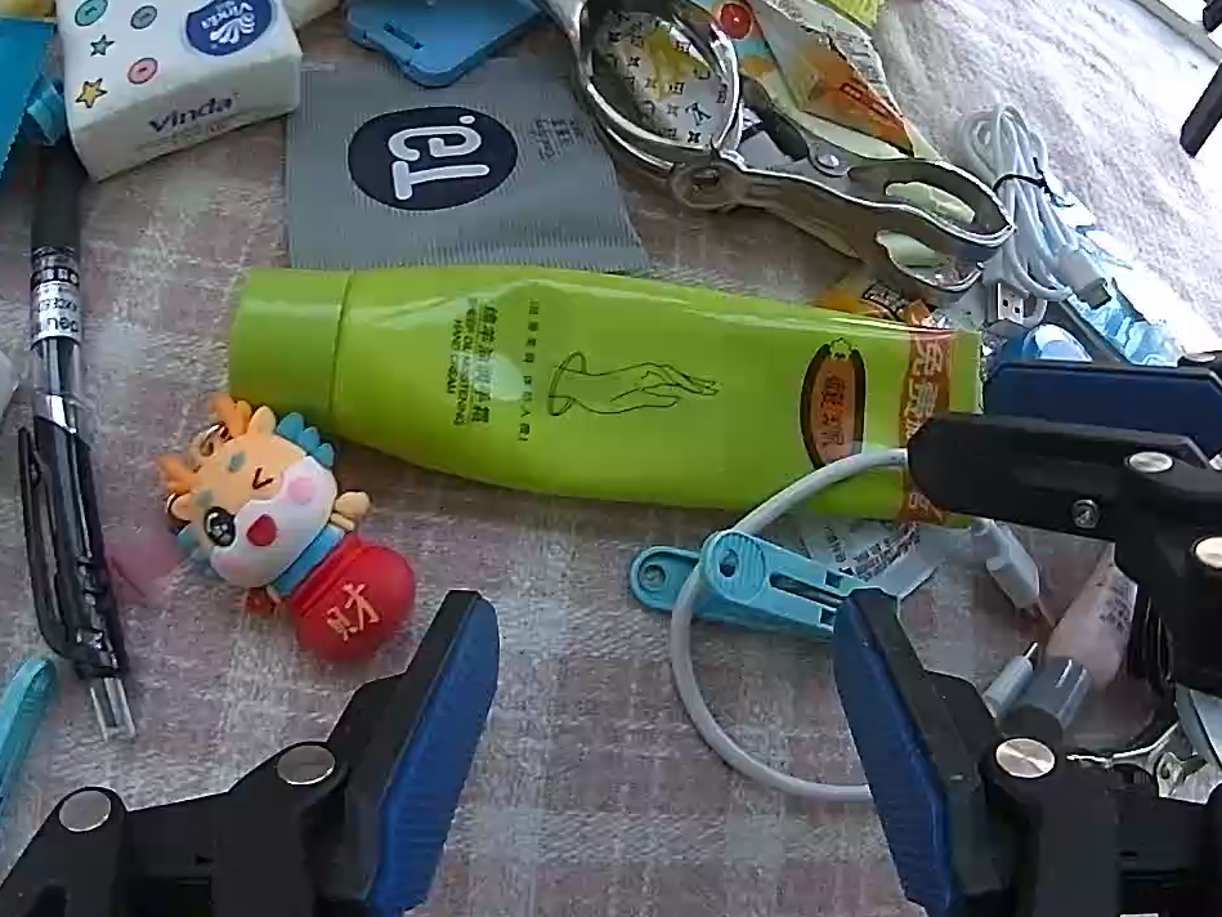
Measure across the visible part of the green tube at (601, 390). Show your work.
Actual span ≈ 4.1 cm
Endpoints: (590, 496), (615, 276)
Span in the image = √((615 - 590)² + (496 - 276)²) = 221 px
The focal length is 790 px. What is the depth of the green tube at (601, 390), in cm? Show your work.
Depth = focal length × actual span / span in the image = 790 × 4.1 / 221 = 14.7 cm
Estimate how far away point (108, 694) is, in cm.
10.1
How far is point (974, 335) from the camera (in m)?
0.170
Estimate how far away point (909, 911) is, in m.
0.138
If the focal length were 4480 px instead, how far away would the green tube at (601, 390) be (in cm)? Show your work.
Depth = focal length × actual span / span in the image = 4480 × 4.1 / 221 = 83.1 cm
